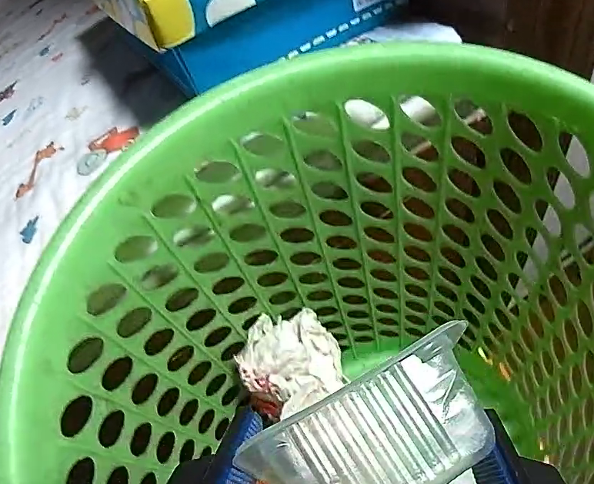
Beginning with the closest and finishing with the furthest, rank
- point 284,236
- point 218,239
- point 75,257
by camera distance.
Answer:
point 75,257 < point 218,239 < point 284,236

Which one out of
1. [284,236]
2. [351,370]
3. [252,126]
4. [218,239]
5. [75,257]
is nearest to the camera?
[75,257]

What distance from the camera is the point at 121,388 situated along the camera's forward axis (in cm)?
17.8

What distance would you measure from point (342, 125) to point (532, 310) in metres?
0.15

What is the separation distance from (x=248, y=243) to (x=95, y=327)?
0.09 metres

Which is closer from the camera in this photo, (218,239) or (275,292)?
(218,239)

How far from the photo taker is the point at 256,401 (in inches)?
9.72

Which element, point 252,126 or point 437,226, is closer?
point 252,126

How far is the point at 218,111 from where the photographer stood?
0.608 ft

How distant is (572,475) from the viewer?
21.8 cm

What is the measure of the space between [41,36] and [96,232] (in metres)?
0.44

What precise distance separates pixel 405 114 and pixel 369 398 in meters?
0.15

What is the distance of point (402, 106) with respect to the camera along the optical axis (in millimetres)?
200

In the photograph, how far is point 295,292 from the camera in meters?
0.27

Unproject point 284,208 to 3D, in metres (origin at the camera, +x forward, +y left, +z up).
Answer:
(0.232, 0.006, 0.016)

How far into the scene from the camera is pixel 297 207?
23.6 cm

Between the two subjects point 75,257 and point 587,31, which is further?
point 587,31

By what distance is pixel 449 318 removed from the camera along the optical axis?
31.2 centimetres

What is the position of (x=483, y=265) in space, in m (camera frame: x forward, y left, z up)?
(0.258, -0.107, -0.012)

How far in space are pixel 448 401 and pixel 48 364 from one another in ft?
0.42

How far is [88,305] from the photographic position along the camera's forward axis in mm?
166

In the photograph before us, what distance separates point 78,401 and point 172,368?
0.215 ft

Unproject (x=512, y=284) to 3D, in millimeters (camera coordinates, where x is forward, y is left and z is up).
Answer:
(249, -122, -22)
